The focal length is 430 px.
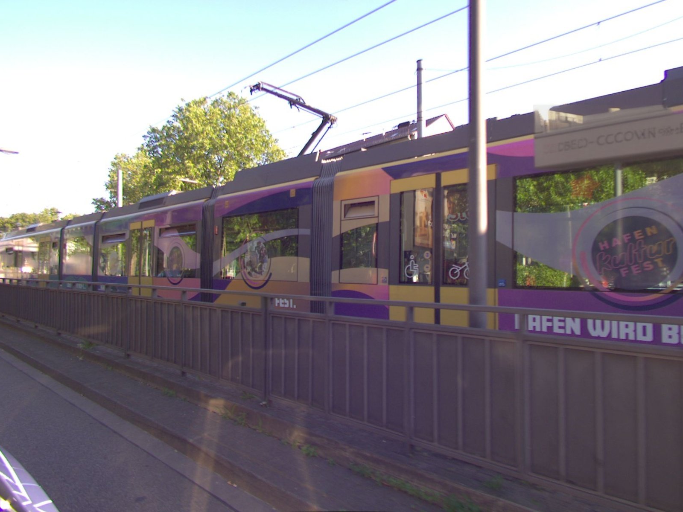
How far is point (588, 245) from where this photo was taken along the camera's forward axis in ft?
14.2

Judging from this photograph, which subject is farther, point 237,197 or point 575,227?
point 237,197

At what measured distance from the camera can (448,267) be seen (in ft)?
17.6

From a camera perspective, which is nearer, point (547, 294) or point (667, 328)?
point (667, 328)

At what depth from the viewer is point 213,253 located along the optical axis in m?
8.95

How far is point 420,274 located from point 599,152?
93.8 inches

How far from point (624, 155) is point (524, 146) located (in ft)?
3.30

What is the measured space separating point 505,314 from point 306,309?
11.1 feet

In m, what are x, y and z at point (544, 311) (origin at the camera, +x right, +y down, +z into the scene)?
(2.20, 0.59, 4.60)

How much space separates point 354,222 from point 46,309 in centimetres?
587

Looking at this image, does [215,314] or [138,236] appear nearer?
[215,314]

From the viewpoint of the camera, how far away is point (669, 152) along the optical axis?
3.83 meters

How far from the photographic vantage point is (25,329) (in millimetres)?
8291

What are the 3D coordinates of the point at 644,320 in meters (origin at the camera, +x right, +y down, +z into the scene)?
(2.86, 0.59, 3.98)

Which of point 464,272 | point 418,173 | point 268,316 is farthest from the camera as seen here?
point 268,316

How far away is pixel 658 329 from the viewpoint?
12.9 ft

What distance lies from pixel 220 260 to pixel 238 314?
1237mm

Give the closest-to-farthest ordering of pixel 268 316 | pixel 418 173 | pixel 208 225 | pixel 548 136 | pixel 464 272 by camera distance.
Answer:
pixel 548 136
pixel 464 272
pixel 418 173
pixel 268 316
pixel 208 225

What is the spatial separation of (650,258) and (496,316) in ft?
5.21

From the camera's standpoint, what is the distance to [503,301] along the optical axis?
4.87 m

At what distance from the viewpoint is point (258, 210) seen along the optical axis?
315 inches

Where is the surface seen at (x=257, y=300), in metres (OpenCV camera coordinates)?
(-1.55, 0.80, 7.89)

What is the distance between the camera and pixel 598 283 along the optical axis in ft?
14.2
